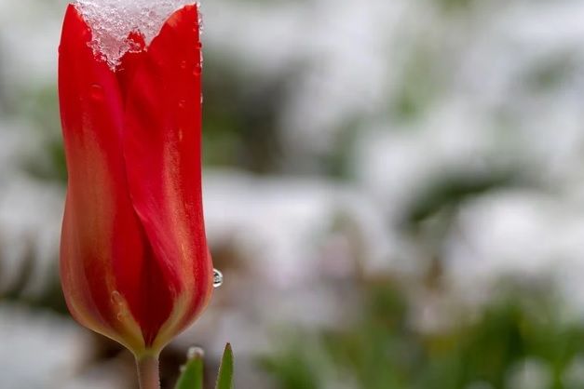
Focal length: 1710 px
estimated width of the tulip at [134, 182] ... 2.2 cm.
the red petal at [95, 190] depth from viewpoint ... 29.2 cm.
the red petal at [95, 190] length estimate ... 5.7 cm.
depth reading for the flower petal at [170, 161] ... 29.4 cm.
d(the red petal at [95, 190], the tulip at [134, 182]) ... 0.7 cm.
